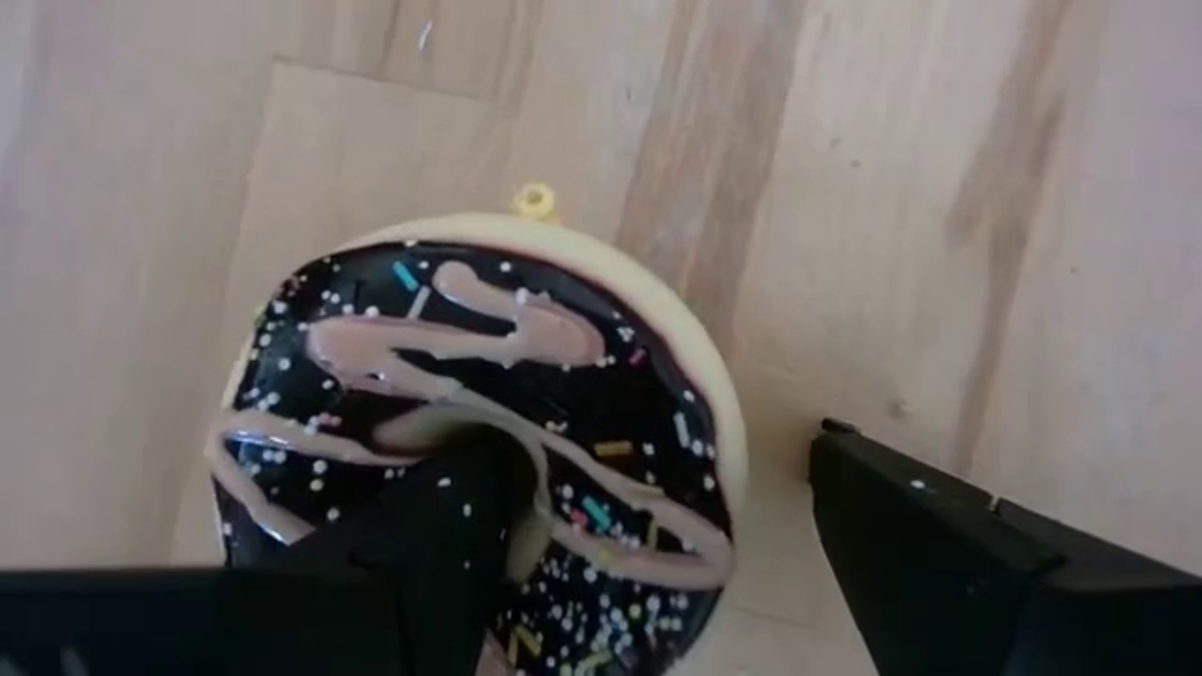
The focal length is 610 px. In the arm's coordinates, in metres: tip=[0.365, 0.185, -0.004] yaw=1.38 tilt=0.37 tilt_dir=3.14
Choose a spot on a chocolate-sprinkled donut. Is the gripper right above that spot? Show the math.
Chocolate-sprinkled donut: at (630, 429)
Going straight down, the gripper lands at: (661, 443)
Gap right in the image ≈ -0.004 m
Gap up in the image ≈ 0.006 m
Image right, in the arm's axes = (cos(yaw), sin(yaw)) = (cos(1.38), sin(1.38)) = (0.190, 0.982)
Image up, in the arm's axes = (-sin(yaw), cos(yaw)) = (-0.982, 0.190)
Move = gap right × image right + gap up × image up = -0.004 × (0.190, 0.982) + 0.006 × (-0.982, 0.190) = (-0.007, -0.003) m
Target = tip + move = (0.365, 0.185) + (-0.007, -0.003) = (0.358, 0.182) m
Distance to move = √((-0.007)² + (-0.003)²) = 0.008 m
Lined up (within 0.02 m)? 0.008 < 0.02, so yes
